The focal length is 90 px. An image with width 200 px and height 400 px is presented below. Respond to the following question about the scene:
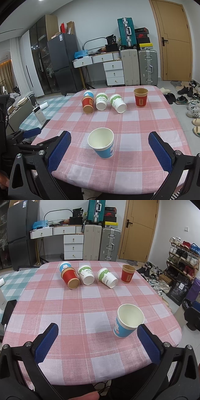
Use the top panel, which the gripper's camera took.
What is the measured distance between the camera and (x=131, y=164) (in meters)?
0.218

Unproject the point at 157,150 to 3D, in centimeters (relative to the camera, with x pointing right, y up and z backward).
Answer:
(5.9, -5.2, -7.4)

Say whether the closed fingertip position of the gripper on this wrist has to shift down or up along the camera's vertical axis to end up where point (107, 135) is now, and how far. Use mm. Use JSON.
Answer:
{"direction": "down", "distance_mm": 60}

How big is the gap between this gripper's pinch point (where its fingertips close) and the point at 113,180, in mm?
186

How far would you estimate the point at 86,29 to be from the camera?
1.860 meters

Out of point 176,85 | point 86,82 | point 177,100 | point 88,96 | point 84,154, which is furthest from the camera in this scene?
point 86,82

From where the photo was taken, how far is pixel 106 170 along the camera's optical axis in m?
0.221

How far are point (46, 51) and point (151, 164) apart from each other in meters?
2.825

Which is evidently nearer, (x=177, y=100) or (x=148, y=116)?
(x=148, y=116)

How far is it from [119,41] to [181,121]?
5.789ft

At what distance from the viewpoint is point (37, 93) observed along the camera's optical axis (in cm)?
270.7

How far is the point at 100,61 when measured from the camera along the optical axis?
67.96 inches

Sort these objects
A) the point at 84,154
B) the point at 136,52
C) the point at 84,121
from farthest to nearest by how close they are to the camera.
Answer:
the point at 136,52 > the point at 84,121 > the point at 84,154

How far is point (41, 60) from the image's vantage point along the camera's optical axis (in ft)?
7.003

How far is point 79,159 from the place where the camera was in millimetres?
272

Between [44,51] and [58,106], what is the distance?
2.093 meters

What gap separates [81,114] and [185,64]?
2663 mm

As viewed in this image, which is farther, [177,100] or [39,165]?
[177,100]

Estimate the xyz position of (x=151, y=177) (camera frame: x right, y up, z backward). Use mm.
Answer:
(134, -207, -163)

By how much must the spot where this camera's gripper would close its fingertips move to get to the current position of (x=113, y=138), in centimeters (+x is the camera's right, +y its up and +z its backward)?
(2.0, -5.4, -10.4)

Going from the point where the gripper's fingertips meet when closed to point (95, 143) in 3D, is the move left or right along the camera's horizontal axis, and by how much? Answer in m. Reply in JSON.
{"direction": "left", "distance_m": 0.028}

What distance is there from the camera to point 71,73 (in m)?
1.988

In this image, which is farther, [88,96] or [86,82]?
[86,82]

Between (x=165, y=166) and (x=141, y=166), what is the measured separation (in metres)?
0.209

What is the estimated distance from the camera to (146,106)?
1.498 ft

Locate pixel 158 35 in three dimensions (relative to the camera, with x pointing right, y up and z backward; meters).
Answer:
(1.280, 1.539, -1.476)

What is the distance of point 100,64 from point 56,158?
2.323m
